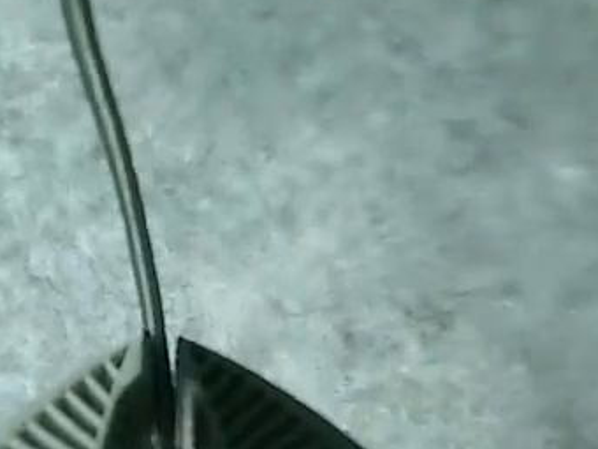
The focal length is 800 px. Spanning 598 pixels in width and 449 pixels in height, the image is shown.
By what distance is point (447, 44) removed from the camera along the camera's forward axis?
14.9cm

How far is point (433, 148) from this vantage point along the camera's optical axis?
15.8 centimetres

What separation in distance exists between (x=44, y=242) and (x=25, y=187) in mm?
13

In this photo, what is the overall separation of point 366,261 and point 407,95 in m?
0.036

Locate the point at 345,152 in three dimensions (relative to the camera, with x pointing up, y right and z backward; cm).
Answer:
(1.4, 0.9, -15.6)

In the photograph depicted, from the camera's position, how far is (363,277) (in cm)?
16.9

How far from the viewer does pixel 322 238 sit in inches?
6.46

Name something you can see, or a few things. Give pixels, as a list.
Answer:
- black cord (101, 104)

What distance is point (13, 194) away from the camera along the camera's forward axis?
157 millimetres

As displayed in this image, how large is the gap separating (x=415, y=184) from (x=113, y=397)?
7.9 centimetres

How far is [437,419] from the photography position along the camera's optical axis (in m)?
0.193

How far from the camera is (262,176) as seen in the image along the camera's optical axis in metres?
0.157

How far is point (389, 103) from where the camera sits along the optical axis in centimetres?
15.3

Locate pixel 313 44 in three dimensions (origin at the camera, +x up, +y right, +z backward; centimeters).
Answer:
(3.3, 0.3, -14.6)

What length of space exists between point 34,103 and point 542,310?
0.377 feet
